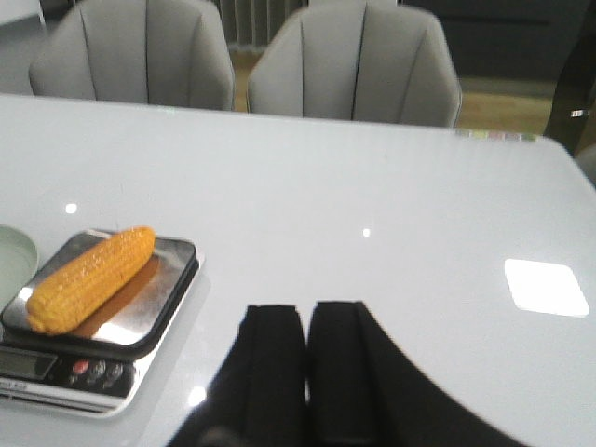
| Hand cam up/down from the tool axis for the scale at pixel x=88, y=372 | down |
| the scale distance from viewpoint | 36.9 cm |
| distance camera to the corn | 37.4 cm |
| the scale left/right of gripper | left |
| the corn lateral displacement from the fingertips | left: 18.4 cm |
